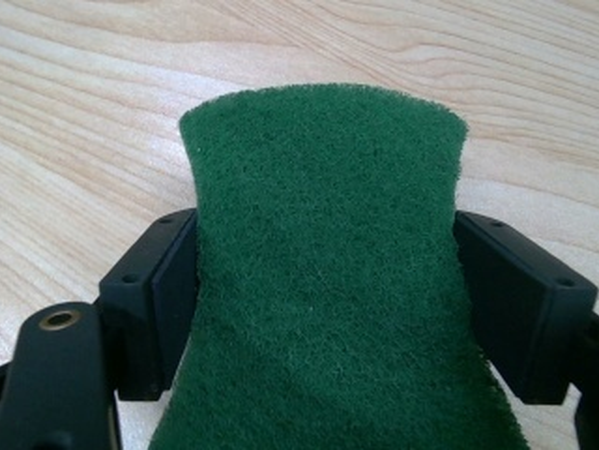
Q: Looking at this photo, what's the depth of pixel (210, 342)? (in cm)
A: About 8.3 cm from the camera.
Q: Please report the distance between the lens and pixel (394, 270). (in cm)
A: Somewhere near 8.6 cm.
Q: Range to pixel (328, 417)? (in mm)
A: It's 75 mm away.
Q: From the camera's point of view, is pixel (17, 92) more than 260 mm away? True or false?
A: false
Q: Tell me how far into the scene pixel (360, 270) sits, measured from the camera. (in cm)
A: It's 8.5 cm away.
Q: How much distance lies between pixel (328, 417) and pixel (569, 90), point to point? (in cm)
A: About 14.4 cm.
